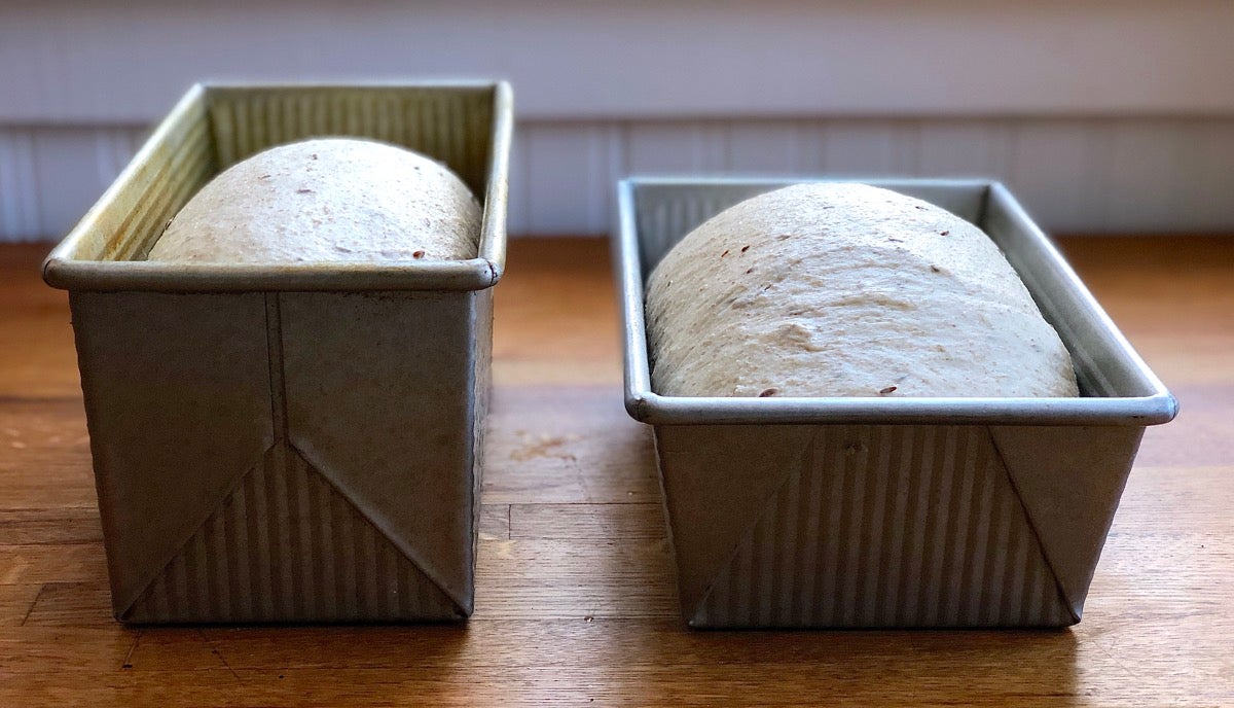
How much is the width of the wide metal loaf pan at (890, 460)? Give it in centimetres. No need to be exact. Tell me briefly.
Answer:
Around 12 cm, I'd say.
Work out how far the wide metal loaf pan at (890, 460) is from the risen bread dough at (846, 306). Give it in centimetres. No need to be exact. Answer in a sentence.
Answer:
My estimate is 5 cm.
